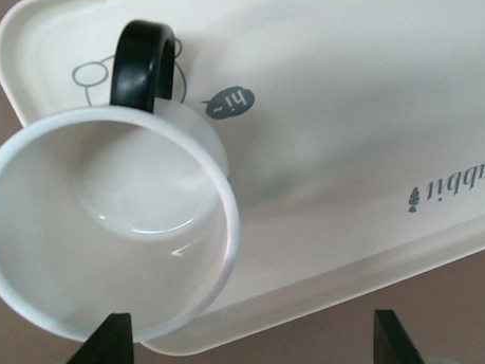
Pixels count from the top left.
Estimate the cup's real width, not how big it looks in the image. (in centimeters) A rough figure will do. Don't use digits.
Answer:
Twelve centimetres
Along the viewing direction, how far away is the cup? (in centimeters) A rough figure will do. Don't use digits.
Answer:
Twenty-three centimetres
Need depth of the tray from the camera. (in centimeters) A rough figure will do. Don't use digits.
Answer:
Twenty-four centimetres
